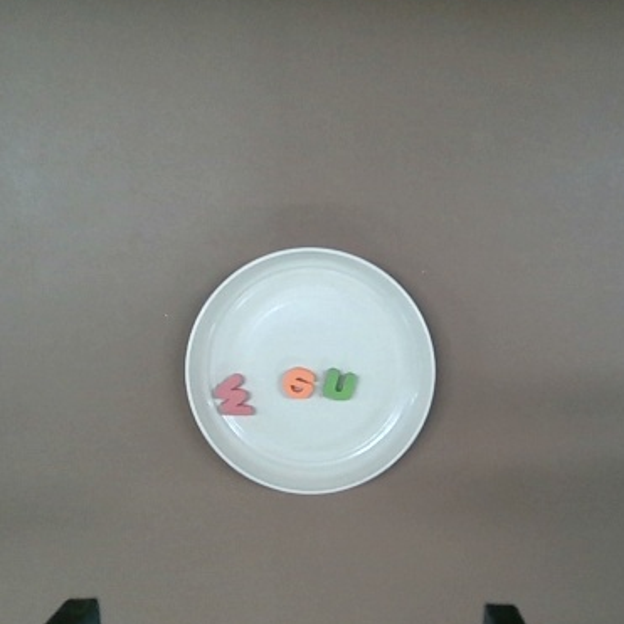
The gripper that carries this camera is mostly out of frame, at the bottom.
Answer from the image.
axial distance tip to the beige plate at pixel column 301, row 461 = 381 mm.
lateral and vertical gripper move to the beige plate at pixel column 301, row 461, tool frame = Left by 18 mm, down by 52 mm.
